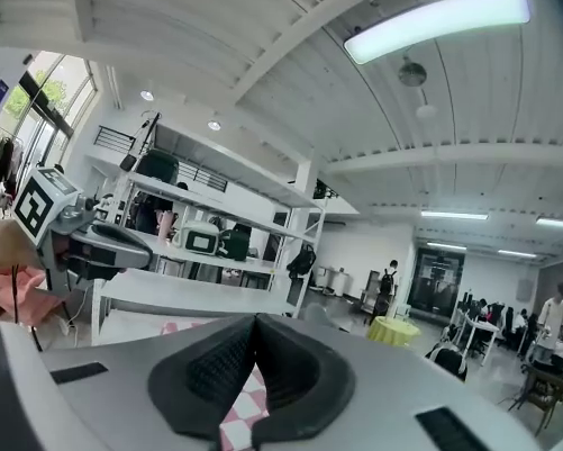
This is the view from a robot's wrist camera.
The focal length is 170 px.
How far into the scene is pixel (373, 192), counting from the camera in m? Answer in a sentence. The distance from the camera to pixel (373, 192) comes out to 3.60m.
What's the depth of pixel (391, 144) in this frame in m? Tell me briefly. Measured from the camera, pixel (391, 144) is 2.05m away.
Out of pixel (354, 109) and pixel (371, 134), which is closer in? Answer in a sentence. Of pixel (354, 109) and pixel (371, 134), nearest the camera position is pixel (354, 109).
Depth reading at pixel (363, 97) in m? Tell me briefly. From the lens, pixel (363, 97) is about 1.49m away.
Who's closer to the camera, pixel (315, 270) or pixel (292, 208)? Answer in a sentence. Between pixel (315, 270) and pixel (292, 208), the one closer to the camera is pixel (292, 208).
